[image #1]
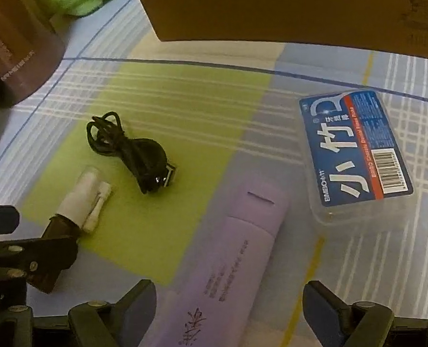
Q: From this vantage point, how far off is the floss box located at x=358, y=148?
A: 17.6 cm
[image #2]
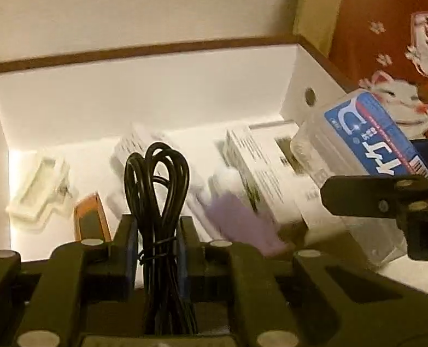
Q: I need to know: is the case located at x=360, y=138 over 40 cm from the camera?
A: No
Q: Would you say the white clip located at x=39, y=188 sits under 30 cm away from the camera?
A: No
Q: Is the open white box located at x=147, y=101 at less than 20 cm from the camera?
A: No
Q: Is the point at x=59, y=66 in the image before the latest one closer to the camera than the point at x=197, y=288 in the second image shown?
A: No
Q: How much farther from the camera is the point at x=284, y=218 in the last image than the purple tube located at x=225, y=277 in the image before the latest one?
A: 19.2 cm
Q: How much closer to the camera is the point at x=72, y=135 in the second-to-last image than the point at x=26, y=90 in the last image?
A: 6.9 cm
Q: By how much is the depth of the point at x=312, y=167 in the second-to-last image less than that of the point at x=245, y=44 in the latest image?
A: 23.6 cm
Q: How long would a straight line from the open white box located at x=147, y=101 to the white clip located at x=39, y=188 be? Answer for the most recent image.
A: 14.6 cm
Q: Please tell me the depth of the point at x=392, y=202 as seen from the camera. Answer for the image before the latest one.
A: 15.8 cm
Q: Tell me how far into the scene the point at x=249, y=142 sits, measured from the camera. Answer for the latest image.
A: 41.9 cm
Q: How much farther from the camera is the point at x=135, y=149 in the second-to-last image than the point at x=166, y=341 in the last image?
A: 16.7 cm
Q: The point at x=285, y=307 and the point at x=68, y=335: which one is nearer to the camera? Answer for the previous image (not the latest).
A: The point at x=68, y=335
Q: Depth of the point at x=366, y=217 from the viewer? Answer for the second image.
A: 16.9 cm
